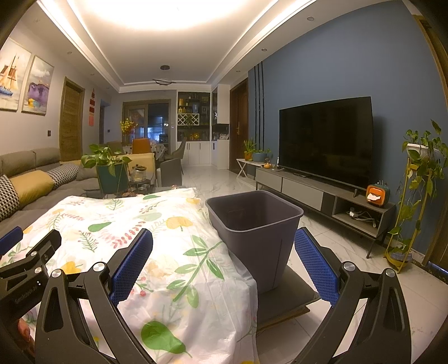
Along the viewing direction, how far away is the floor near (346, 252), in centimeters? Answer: 101.3 centimeters
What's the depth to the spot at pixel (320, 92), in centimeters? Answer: 160.5 centimeters
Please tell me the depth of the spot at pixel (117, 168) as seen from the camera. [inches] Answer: 28.8 inches
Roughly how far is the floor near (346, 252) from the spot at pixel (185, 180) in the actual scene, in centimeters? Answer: 309.2 centimeters
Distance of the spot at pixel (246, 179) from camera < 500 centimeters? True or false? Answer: True
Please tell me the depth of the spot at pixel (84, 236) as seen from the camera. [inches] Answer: 14.0 inches
